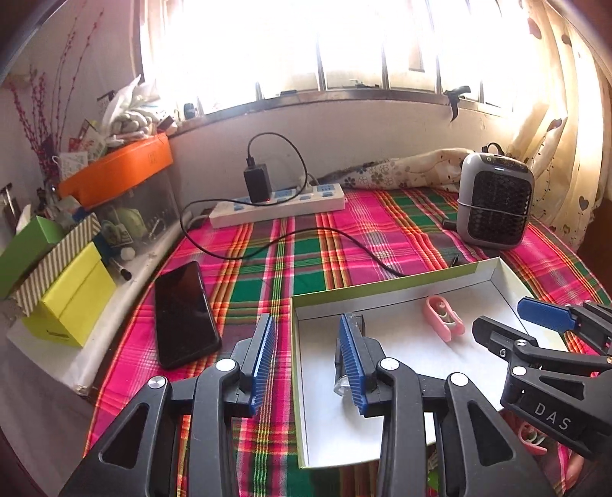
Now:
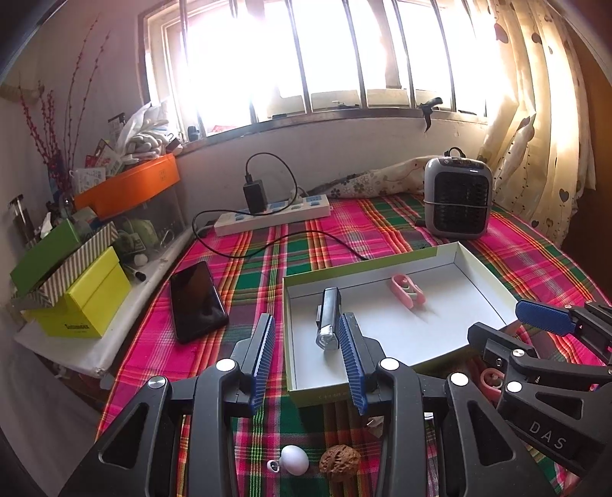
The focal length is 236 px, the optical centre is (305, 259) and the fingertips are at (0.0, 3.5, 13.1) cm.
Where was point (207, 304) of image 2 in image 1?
[196, 321]
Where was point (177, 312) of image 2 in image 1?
[160, 328]
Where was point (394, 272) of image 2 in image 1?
[427, 291]
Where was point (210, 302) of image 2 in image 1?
[199, 318]
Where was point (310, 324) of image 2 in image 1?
[323, 357]
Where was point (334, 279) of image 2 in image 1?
[355, 300]
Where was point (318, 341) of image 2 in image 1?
[336, 390]
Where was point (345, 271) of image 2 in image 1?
[369, 290]
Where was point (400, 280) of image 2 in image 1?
[435, 303]
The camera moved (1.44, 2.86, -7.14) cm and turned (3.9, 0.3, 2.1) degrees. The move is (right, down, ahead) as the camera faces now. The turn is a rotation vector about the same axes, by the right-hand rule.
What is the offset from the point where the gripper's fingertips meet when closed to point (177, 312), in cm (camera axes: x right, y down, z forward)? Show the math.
In image 1: (160, 328)
Lens distortion: too large to triangulate
Depth by eye: about 30.3 cm
Right of the camera: about -18.8 cm
Down from the camera: about 7.8 cm
From the fingertips = (right, down, depth) - fingertips = (-18.8, 7.8, 30.3) - (0.0, 3.5, 13.1) = (-18.8, 4.3, 17.2) cm
Between the fingers? no
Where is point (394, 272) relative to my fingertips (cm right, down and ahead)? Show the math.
In image 1: (427, 291)
Lens distortion: too large to triangulate
Depth by eye: about 30.2 cm
Right of the camera: about 11.9 cm
Down from the camera: about 1.7 cm
From the fingertips = (right, down, depth) - fingertips = (11.9, 1.7, 30.2) - (0.0, 3.5, 13.1) = (11.9, -1.8, 17.1) cm
Between the fingers? no
